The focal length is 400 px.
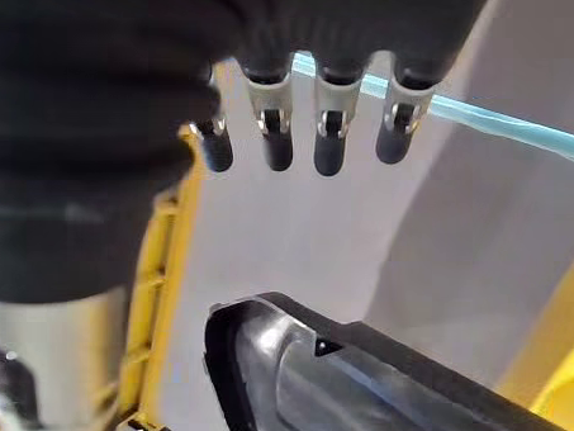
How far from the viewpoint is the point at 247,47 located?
8.8 centimetres

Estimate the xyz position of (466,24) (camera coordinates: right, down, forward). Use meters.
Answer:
(0.045, -0.048, 0.107)

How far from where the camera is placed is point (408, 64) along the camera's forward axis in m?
0.15

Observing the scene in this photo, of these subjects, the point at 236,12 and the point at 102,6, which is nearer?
the point at 102,6

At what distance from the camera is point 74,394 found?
0.212 feet

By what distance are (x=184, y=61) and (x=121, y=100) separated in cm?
1.3

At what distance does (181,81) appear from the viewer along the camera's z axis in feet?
0.21

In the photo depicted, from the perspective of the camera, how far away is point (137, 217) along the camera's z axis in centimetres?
6.2

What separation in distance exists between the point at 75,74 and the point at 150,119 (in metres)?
0.01

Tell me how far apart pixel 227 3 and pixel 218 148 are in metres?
0.14

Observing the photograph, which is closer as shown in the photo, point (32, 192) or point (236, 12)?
point (32, 192)

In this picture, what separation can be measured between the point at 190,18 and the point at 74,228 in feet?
0.11

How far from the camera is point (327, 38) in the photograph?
0.12m

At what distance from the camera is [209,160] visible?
0.721ft

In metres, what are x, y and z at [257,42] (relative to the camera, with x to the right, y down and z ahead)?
(-0.007, -0.040, 0.100)

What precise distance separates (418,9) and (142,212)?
0.08 metres

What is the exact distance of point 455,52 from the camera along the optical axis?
0.12 meters

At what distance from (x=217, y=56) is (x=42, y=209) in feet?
0.12

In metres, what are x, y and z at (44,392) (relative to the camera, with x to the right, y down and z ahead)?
(-0.039, 0.028, 0.062)

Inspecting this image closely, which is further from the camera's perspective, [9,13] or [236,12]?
[236,12]

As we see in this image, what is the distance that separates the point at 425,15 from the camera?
105mm
